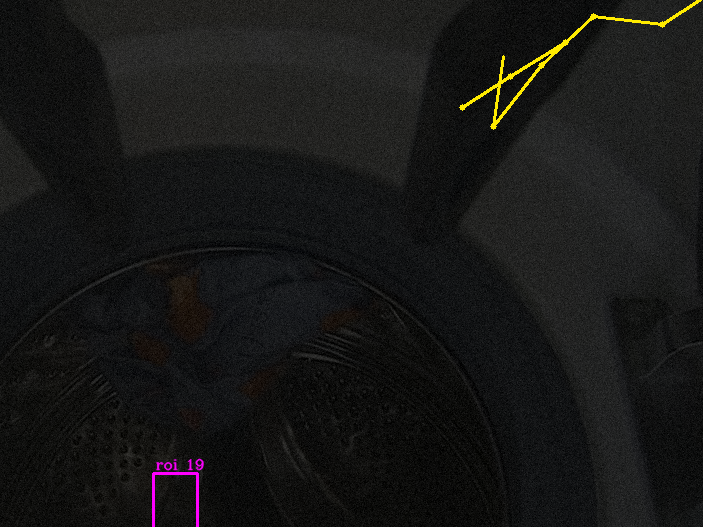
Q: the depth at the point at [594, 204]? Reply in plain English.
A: Measured from the camera, the point at [594, 204] is 35.4cm away.
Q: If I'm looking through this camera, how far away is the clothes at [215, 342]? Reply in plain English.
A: The estimated depth of the clothes at [215, 342] from the camera is 42.6cm.
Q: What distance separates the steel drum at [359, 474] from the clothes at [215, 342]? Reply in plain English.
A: The 3D distance between the steel drum at [359, 474] and the clothes at [215, 342] comes to 29.0cm.
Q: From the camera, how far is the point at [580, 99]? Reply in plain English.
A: Along the camera's viewing axis, the point at [580, 99] is 37.1cm out.
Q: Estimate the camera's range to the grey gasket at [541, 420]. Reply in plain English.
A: The camera is separated from the grey gasket at [541, 420] by 29.3cm.
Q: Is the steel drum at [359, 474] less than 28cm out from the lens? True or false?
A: false
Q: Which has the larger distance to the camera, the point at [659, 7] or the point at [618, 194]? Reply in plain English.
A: Of the point at [659, 7] and the point at [618, 194], the more distant from the viewpoint is the point at [659, 7].
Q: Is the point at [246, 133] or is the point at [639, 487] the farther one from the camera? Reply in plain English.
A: From the camera's viewpoint, the farther of the point at [246, 133] and the point at [639, 487] is the point at [246, 133].
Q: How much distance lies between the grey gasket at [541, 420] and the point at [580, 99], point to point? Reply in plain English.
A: The segment joining the grey gasket at [541, 420] and the point at [580, 99] has a length of 16.8cm.
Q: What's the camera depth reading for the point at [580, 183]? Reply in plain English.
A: Measured from the camera, the point at [580, 183] is 35.9cm away.
